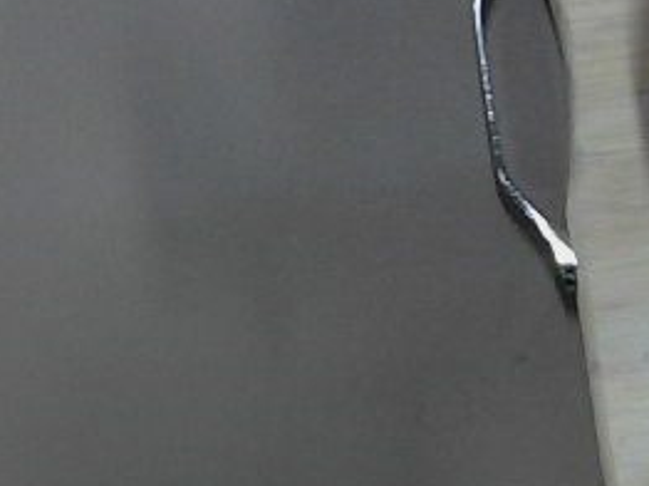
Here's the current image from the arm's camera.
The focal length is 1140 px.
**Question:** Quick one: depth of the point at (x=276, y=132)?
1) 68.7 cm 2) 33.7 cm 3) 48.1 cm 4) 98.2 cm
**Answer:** 2) 33.7 cm

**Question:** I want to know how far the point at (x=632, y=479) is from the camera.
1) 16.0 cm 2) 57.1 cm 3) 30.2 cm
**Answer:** 3) 30.2 cm

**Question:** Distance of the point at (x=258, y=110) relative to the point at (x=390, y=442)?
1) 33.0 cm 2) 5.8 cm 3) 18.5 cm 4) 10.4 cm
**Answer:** 4) 10.4 cm

